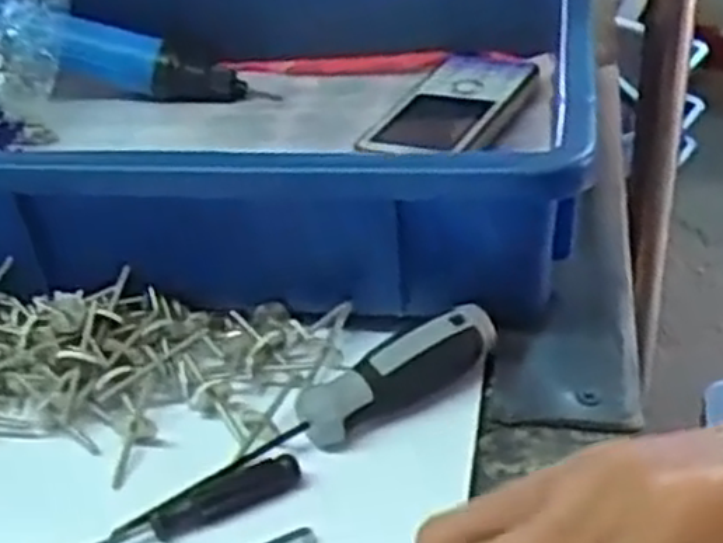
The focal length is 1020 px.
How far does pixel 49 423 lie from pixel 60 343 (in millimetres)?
31

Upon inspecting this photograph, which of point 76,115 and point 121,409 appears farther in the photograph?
point 76,115

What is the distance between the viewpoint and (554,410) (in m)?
0.354

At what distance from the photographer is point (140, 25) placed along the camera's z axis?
63.8 cm

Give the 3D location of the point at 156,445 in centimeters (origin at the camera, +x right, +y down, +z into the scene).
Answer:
(-7.2, 6.1, 35.7)

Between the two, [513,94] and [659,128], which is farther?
[659,128]

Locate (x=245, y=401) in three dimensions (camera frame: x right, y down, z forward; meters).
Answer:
(-0.043, 0.049, 0.380)

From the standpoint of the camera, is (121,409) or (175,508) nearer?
(175,508)

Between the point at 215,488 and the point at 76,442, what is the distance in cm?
6.5

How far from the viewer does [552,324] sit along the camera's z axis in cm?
39.8

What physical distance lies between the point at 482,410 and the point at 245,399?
0.088 m

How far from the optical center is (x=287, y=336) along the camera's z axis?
0.392 meters

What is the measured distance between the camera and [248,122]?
1.948 feet

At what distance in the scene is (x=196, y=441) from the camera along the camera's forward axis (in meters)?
0.360

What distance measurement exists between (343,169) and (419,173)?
0.088ft

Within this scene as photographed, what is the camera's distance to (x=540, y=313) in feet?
1.310

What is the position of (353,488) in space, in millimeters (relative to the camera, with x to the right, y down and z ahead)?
(-2, 71, 332)

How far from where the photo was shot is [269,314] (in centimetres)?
41.0

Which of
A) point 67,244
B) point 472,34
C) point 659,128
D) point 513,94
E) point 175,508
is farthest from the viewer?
point 659,128

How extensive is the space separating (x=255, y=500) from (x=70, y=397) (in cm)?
8.9

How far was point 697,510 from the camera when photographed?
18.9cm

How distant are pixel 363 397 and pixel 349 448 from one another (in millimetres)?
18

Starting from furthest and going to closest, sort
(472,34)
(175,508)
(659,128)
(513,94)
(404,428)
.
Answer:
(659,128) → (472,34) → (513,94) → (404,428) → (175,508)
